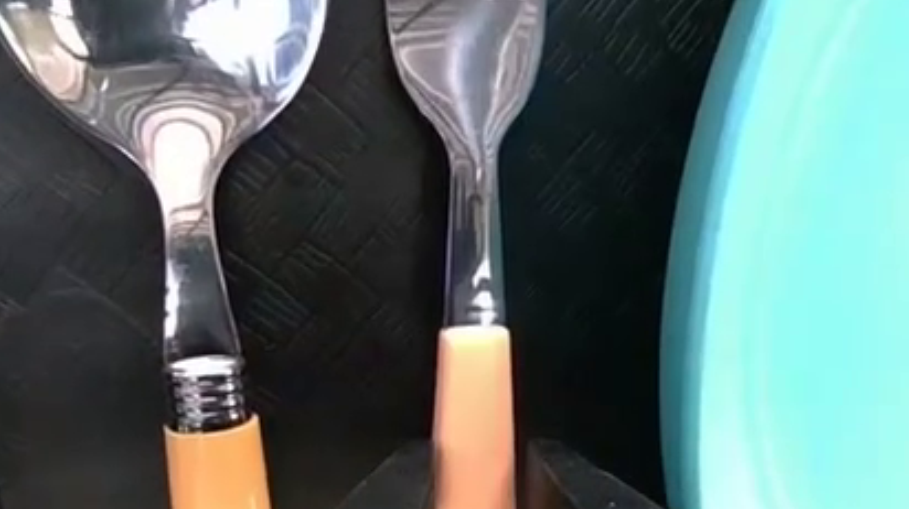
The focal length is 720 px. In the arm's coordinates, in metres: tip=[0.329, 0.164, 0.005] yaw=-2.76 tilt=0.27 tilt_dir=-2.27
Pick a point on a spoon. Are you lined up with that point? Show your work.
Spoon: at (182, 236)
Spot straight below the gripper: (489, 474)
Offset right in the picture ≈ -0.042 m
Offset up in the picture ≈ 0.037 m
Picture right, in the arm's axes = (cos(yaw), sin(yaw)) = (cos(-2.76), sin(-2.76)) = (-0.928, -0.372)
Picture up, in the arm's axes = (-sin(yaw), cos(yaw)) = (0.372, -0.928)
Move = offset right × picture right + offset up × picture up = -0.042 × (-0.928, -0.372) + 0.037 × (0.372, -0.928) = (0.053, -0.019) m
Target = tip + move = (0.329, 0.164) + (0.053, -0.019) = (0.382, 0.145) m
Distance to move = √(0.053² + (-0.019)²) = 0.056 m
Lined up (within 0.02 m)? 0.056 ≥ 0.02, so no
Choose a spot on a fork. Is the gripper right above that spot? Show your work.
Fork: at (468, 278)
Spot straight below the gripper: (489, 474)
Offset right in the picture ≈ -0.003 m
Offset up in the picture ≈ 0.030 m
Picture right, in the arm's axes = (cos(yaw), sin(yaw)) = (cos(-2.76), sin(-2.76)) = (-0.928, -0.372)
Picture up, in the arm's axes = (-sin(yaw), cos(yaw)) = (0.372, -0.928)
Move = offset right × picture right + offset up × picture up = -0.003 × (-0.928, -0.372) + 0.030 × (0.372, -0.928) = (0.014, -0.027) m
Target = tip + move = (0.329, 0.164) + (0.014, -0.027) = (0.343, 0.137) m
Distance to move = √(0.014² + (-0.027)²) = 0.030 m
Lined up (within 0.02 m)? 0.030 ≥ 0.02, so no
